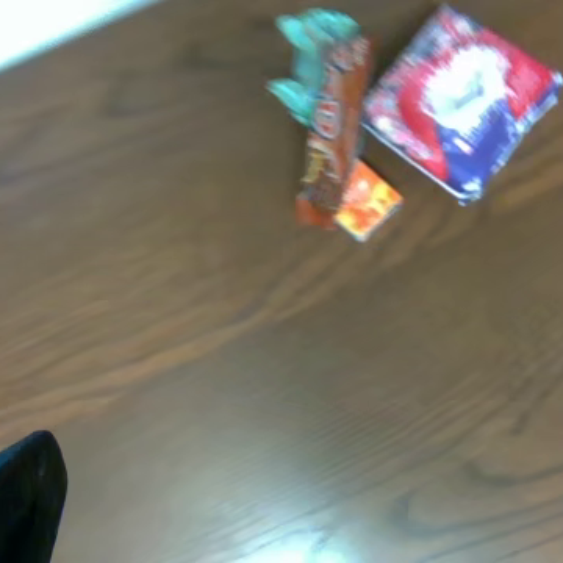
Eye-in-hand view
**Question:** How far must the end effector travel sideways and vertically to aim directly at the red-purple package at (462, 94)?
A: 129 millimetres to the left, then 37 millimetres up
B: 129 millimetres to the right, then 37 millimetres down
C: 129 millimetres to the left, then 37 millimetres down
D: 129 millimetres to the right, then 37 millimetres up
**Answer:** D

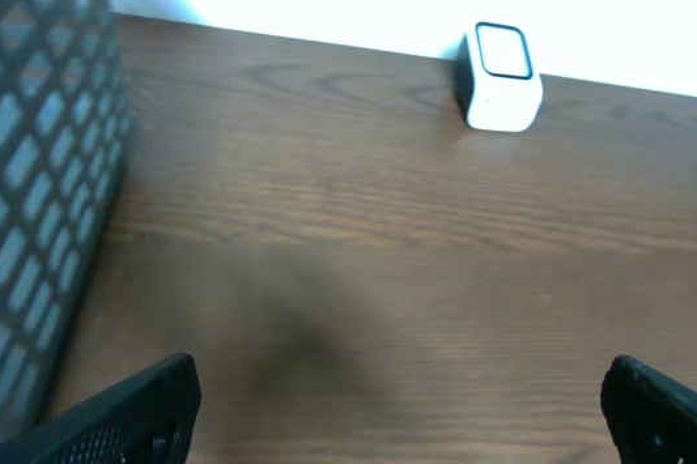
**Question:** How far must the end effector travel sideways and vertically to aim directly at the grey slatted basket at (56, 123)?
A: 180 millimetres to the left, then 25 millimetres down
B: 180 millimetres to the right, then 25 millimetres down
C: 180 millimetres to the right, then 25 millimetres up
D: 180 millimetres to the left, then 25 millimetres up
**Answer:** D

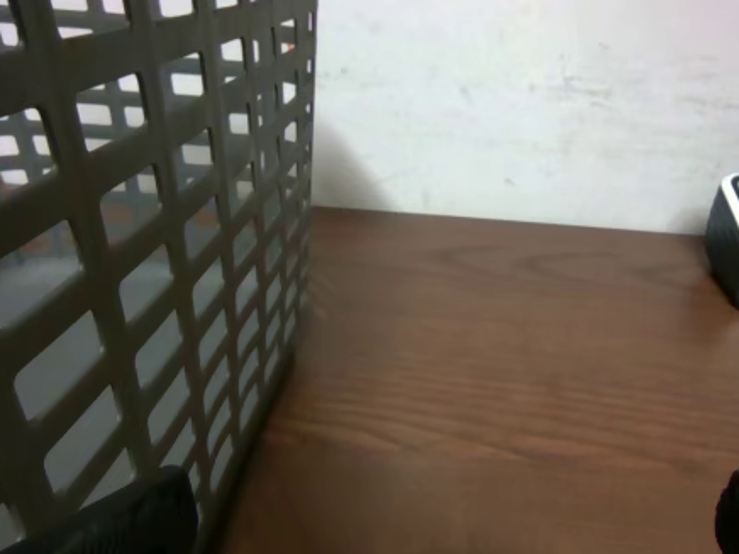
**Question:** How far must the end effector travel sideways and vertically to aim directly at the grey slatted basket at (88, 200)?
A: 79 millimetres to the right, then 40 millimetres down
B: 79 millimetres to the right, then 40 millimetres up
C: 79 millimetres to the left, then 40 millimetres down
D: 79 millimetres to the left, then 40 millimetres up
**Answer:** D

